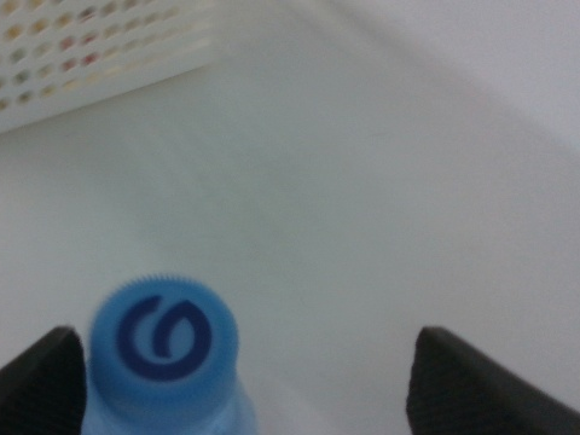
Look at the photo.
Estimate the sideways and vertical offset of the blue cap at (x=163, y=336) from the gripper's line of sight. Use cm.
1.9 centimetres left, 0.6 centimetres up
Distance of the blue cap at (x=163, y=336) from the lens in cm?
11.8 centimetres
